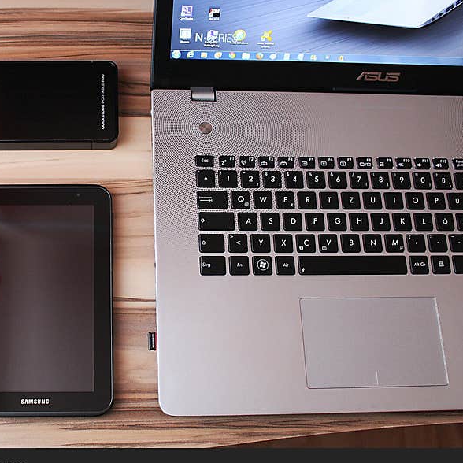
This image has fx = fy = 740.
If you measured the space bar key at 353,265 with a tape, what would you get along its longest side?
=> approximately 89 mm
